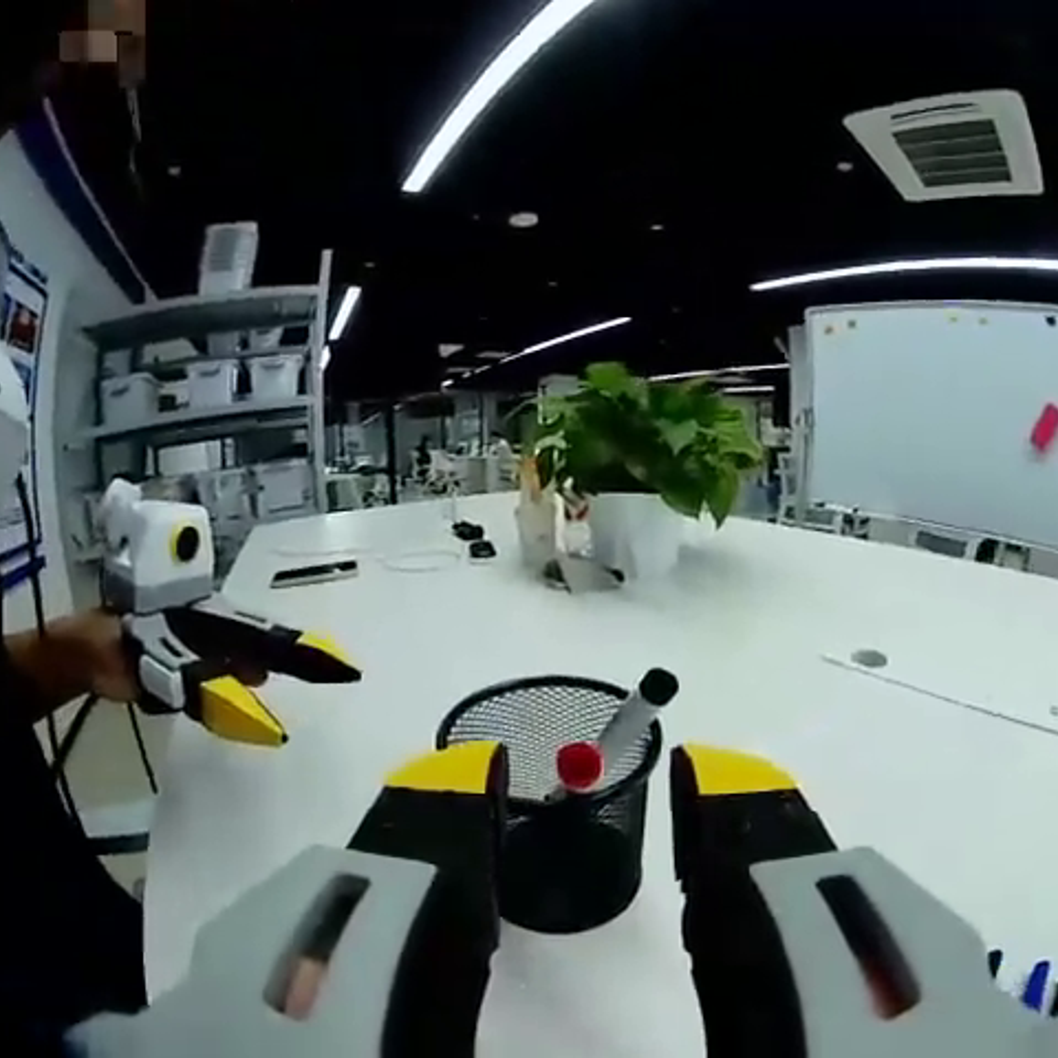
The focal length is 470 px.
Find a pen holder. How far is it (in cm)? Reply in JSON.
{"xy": [569, 854], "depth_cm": 14.8}
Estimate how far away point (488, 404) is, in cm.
582.7
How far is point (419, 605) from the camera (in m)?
0.63
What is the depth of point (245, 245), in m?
1.66
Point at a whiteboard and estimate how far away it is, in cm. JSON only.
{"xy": [931, 395], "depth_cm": 92.7}
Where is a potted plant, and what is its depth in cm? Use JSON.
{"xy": [653, 450], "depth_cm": 63.2}
